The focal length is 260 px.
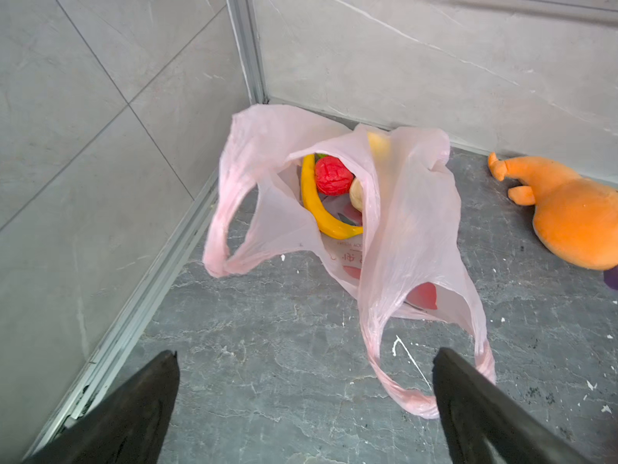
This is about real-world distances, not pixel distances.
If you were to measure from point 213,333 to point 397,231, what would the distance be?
291 millimetres

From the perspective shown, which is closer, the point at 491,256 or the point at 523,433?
the point at 523,433

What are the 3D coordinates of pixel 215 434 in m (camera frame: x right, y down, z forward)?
(-0.117, 0.236, 0.334)

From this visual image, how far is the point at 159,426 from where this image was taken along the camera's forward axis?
84 millimetres

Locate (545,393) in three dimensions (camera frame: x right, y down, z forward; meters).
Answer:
(0.301, 0.192, 0.342)

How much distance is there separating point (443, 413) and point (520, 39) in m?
0.505

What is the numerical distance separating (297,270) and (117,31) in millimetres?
376

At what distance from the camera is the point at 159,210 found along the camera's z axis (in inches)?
18.01

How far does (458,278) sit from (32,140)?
1.489 feet

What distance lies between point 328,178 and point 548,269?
36.8 cm

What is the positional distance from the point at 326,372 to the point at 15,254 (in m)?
0.389

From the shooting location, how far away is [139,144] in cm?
38.0

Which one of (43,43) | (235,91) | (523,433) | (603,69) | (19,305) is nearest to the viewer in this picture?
(523,433)

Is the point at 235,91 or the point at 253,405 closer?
the point at 253,405

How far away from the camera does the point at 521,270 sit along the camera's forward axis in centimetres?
41.0

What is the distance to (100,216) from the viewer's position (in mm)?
361

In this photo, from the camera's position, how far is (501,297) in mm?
394

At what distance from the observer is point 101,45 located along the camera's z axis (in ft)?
0.962

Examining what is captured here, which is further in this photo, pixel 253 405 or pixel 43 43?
pixel 253 405

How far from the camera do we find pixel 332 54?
49.0 cm

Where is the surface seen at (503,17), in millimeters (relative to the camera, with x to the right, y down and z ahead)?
(278, -287, 361)

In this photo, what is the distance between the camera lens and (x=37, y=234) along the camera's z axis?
0.298 meters

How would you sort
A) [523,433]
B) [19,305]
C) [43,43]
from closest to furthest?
[523,433] → [43,43] → [19,305]
